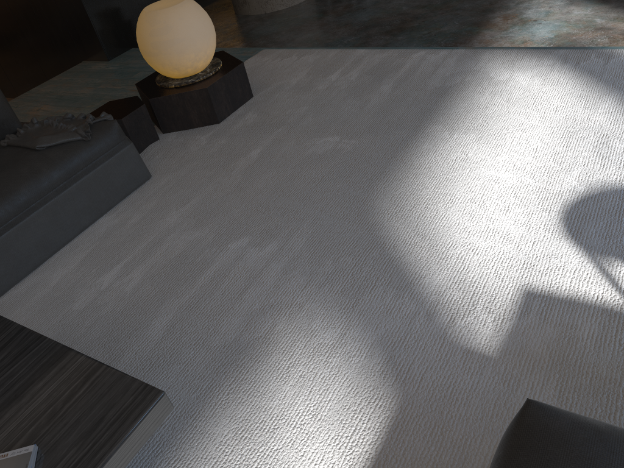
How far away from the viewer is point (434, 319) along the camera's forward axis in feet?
5.57

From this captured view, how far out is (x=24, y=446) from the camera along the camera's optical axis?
4.10 ft

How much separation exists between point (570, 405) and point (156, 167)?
231 cm

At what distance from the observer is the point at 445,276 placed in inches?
72.4

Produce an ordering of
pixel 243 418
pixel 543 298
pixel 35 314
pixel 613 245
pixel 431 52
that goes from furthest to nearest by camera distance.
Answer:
pixel 431 52 → pixel 35 314 → pixel 613 245 → pixel 543 298 → pixel 243 418

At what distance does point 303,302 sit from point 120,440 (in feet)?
2.67

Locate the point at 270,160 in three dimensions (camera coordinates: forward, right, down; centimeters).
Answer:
(273, -21, -37)

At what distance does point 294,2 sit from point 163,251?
532 centimetres

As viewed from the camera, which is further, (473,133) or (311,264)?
(473,133)

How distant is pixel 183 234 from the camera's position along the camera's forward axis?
7.77 ft

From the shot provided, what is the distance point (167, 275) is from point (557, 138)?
5.80 ft

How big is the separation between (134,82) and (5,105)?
1597 mm

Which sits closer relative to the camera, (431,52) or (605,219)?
(605,219)

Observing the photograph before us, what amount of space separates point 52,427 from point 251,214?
50.4 inches

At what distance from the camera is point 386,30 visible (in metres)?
5.30

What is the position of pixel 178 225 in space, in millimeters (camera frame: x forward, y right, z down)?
(2435, -600, -37)

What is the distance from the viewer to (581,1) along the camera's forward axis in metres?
4.83

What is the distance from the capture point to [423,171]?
237 cm

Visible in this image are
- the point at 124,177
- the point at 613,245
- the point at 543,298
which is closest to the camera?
the point at 543,298

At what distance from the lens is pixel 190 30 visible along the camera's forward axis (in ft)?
9.96

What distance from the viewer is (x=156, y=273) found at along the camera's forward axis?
219 centimetres

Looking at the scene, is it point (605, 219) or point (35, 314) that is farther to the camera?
point (35, 314)

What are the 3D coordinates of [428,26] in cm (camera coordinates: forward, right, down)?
(514, 110, -197)
